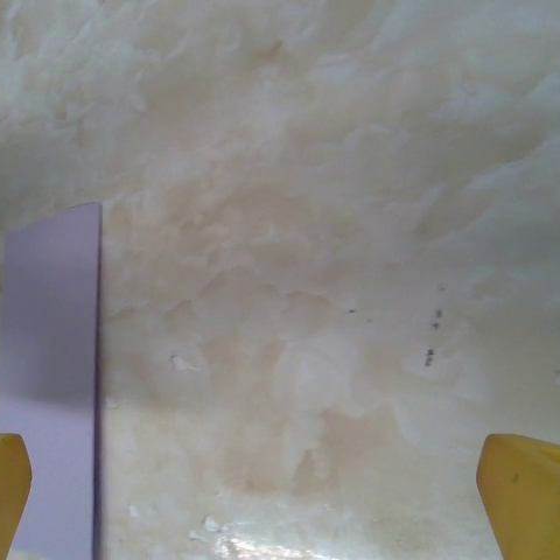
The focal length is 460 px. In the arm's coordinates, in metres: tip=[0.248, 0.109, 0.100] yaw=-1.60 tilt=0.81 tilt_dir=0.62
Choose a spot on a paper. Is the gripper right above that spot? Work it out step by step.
Paper: at (51, 385)
Spot straight below the gripper: (383, 413)
Gap right in the image: about -0.194 m
Gap up in the image: about 0.005 m
Image right, in the arm's axes = (cos(yaw), sin(yaw)) = (cos(-1.60), sin(-1.60)) = (-0.029, -1.000)
Image up, in the arm's axes = (-sin(yaw), cos(yaw)) = (1.000, -0.029)
Move = gap right * image right + gap up * image up = -0.194 * (-0.029, -1.000) + 0.005 * (1.000, -0.029) = (0.011, 0.194) m
Goal = tip + move = (0.248, 0.109) + (0.011, 0.194) = (0.259, 0.303) m
Distance to move = sqrt(0.011^2 + 0.194^2) = 0.194 m
Lined up (within 0.02 m)? 0.194 >= 0.02, so no
